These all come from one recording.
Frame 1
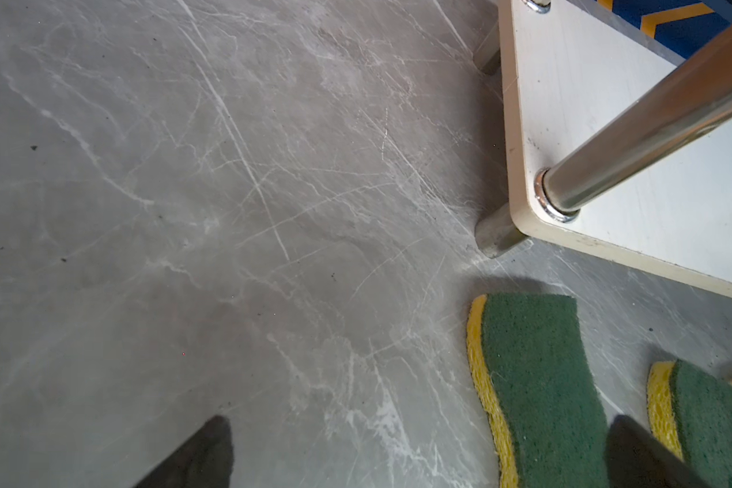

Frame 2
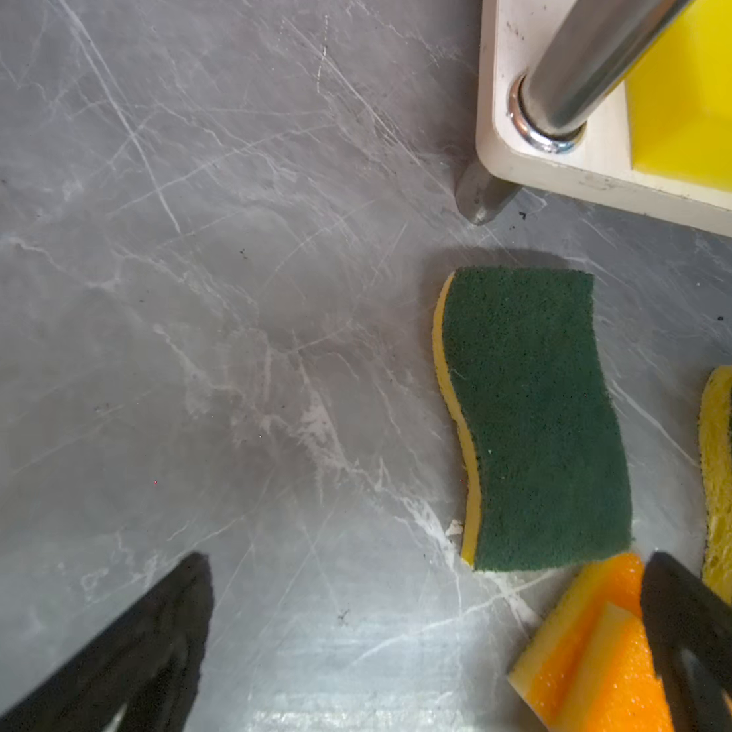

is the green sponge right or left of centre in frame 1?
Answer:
right
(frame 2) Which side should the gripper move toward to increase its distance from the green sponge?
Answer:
left
